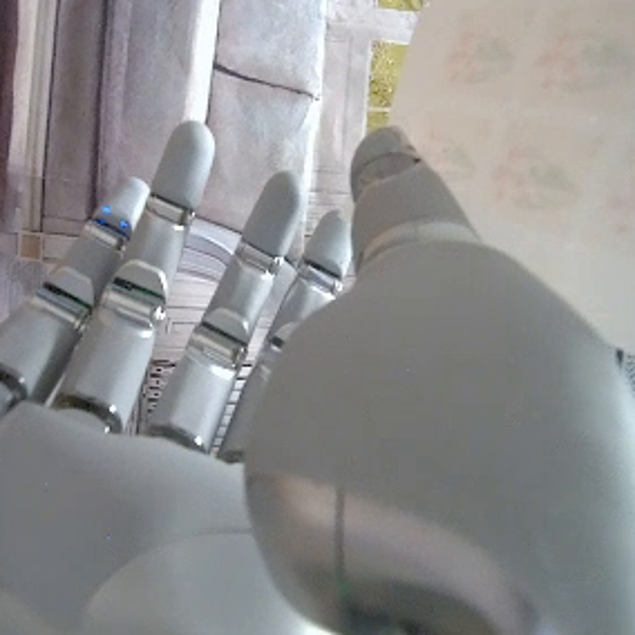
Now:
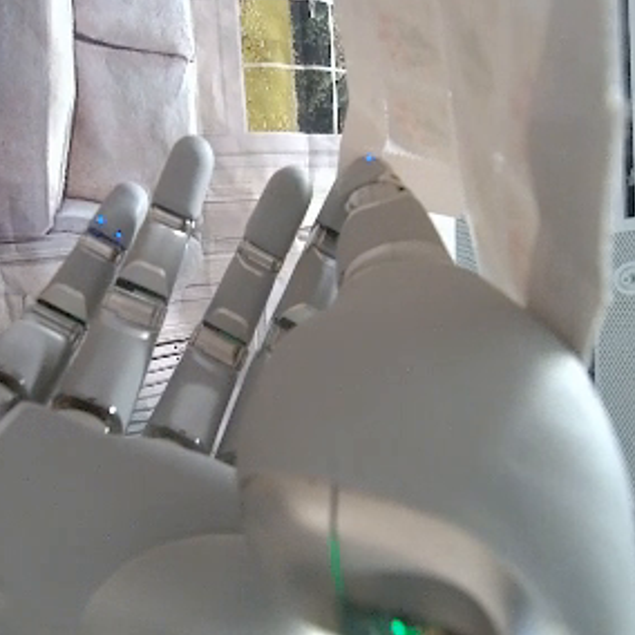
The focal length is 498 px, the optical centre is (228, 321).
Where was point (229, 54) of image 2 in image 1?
[354, 96]
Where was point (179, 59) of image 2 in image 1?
[306, 96]
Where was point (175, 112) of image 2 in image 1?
[294, 146]
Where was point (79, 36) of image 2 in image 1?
[217, 66]
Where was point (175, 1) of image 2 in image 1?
[310, 40]
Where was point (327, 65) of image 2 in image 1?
hidden
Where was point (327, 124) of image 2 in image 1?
hidden
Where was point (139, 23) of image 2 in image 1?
[273, 59]
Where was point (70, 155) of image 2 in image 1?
hidden
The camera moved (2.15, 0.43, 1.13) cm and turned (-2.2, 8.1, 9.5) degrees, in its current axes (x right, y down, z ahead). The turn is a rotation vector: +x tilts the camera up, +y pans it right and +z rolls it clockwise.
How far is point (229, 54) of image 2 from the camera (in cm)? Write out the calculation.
In image 1: (354, 96)
Lens distortion: small, but non-square pixels can throw off triangulation
Depth ≈ 58.2 cm
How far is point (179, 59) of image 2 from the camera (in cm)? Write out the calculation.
In image 1: (306, 96)
Lens distortion: small, but non-square pixels can throw off triangulation
Depth ≈ 56.6 cm
